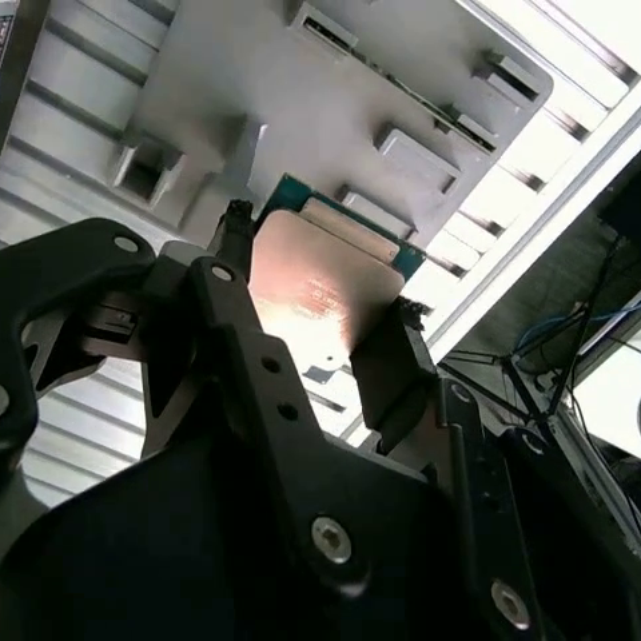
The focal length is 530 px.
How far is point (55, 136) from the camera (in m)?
0.350
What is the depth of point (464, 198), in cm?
36.0
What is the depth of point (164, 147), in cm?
34.3
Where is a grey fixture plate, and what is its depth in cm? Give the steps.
Position in the image: (233, 60)
Opposite edges: (142, 92), (519, 132)
Size in pixels = √((519 - 142)² + (132 - 92)²) = 379 px
Real size ≈ 24.0 cm
Distance from the camera = focal length × real size / size in pixels = 530 × 24.0 / 379 = 33.6 cm
